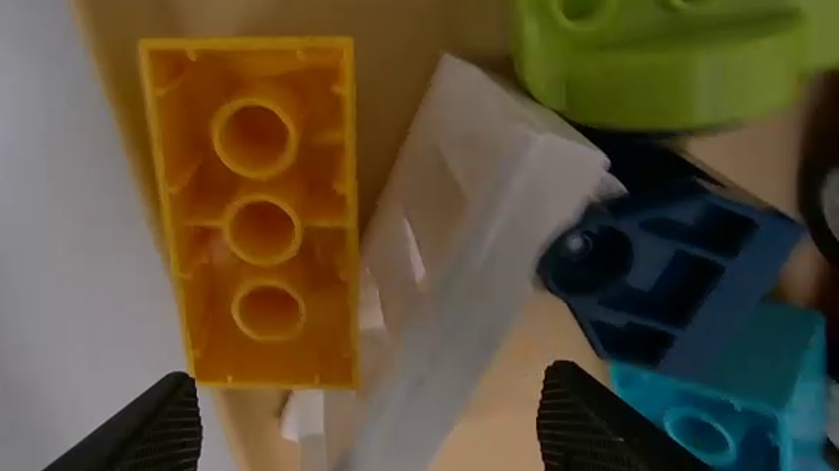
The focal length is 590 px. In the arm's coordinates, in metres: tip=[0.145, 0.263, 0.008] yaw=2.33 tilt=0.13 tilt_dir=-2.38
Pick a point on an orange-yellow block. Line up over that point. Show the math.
Orange-yellow block: at (249, 115)
Spot straight below the gripper: (370, 400)
Gap right in the image ≈ -0.021 m
Gap up in the image ≈ 0.042 m
Image right, in the arm's axes = (cos(yaw), sin(yaw)) = (cos(2.33), sin(2.33)) = (-0.688, 0.725)
Image up, in the arm's axes = (-sin(yaw), cos(yaw)) = (-0.725, -0.688)
Move = gap right · image right + gap up · image up = -0.021 · (-0.688, 0.725) + 0.042 · (-0.725, -0.688) = (-0.016, -0.044) m
Target = tip + move = (0.145, 0.263) + (-0.016, -0.044) = (0.129, 0.219) m
Length of the move = √((-0.016)² + (-0.044)²) = 0.047 m
Lined up already (within 0.02 m)? 0.047 ≥ 0.02, so no
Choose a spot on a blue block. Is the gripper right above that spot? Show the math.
Blue block: at (662, 271)
Spot straight below the gripper: (370, 400)
Gap right in the image ≈ 0.048 m
Gap up in the image ≈ 0.018 m
Image right, in the arm's axes = (cos(yaw), sin(yaw)) = (cos(2.33), sin(2.33)) = (-0.688, 0.725)
Image up, in the arm's axes = (-sin(yaw), cos(yaw)) = (-0.725, -0.688)
Move = gap right · image right + gap up · image up = 0.048 · (-0.688, 0.725) + 0.018 · (-0.725, -0.688) = (-0.046, 0.022) m
Target = tip + move = (0.145, 0.263) + (-0.046, 0.022) = (0.099, 0.285) m
Length of the move = √((-0.046)² + 0.022²) = 0.051 m
Lined up (within 0.02 m)? 0.051 ≥ 0.02, so no
